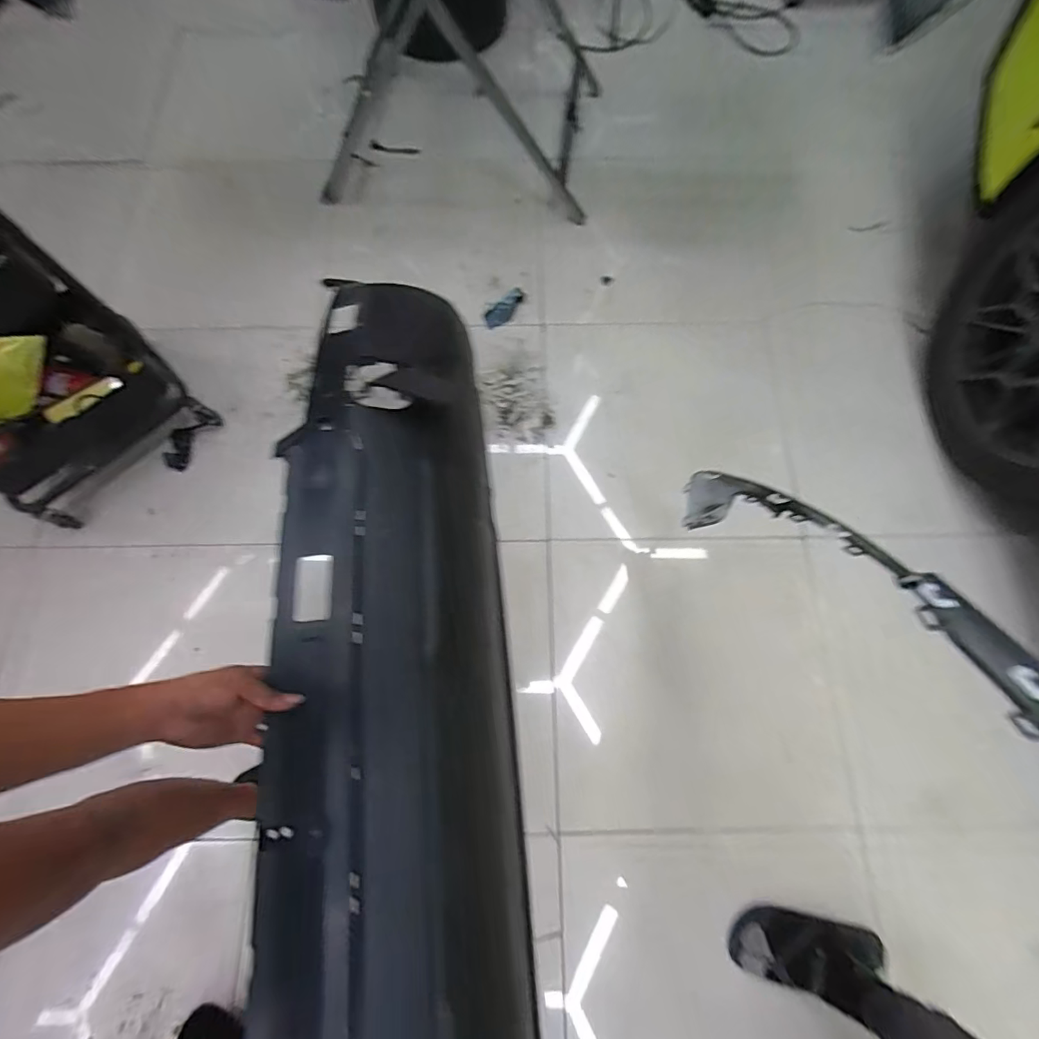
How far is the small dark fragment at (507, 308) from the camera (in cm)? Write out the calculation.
Opposite edges: (485, 325), (526, 294)
Real size: about 14.4 cm
Size in the image = sqrt((526 - 485)^2 + (325 - 294)^2) = 51 px
Focal length: about 490 px
Distance = focal length * real size / size in the image = 490 * 14.4 / 51 = 138.4 cm
